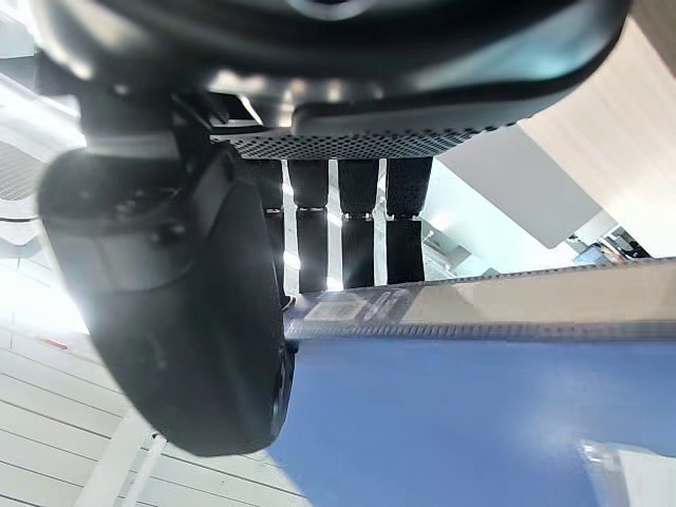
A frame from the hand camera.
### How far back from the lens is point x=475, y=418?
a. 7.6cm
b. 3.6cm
a. 7.6cm

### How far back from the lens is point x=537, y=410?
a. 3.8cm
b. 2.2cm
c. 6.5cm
c. 6.5cm

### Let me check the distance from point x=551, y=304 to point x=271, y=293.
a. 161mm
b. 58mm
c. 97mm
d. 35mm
b. 58mm

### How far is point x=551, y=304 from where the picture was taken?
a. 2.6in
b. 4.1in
a. 2.6in

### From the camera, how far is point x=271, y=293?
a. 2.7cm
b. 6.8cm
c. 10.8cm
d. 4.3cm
b. 6.8cm

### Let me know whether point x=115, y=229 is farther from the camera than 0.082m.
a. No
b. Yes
a. No

